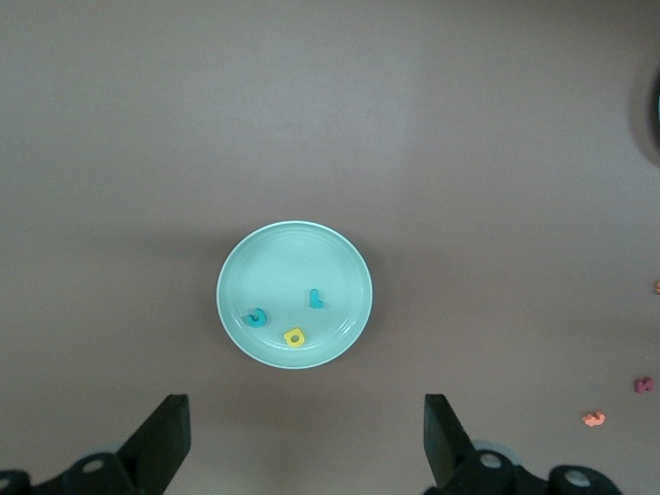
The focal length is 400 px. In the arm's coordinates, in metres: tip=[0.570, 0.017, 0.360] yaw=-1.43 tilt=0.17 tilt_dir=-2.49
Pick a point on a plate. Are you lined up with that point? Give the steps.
Plate: at (294, 283)
Spot straight below the gripper: (301, 235)
Gap right in the picture ≈ -0.012 m
Gap up in the picture ≈ -0.063 m
Picture right, in the arm's axes = (cos(yaw), sin(yaw)) = (cos(-1.43), sin(-1.43)) = (0.140, -0.990)
Picture up, in the arm's axes = (-sin(yaw), cos(yaw)) = (0.990, 0.140)
Move = gap right × picture right + gap up × picture up = -0.012 × (0.140, -0.990) + (-0.063) × (0.990, 0.140) = (-0.064, 0.003) m
Goal = tip + move = (0.570, 0.017) + (-0.064, 0.003) = (0.506, 0.020) m
Length of the move = √((-0.064)² + 0.003²) = 0.064 m
Lined up (within 0.02 m)? 0.064 ≥ 0.02, so no
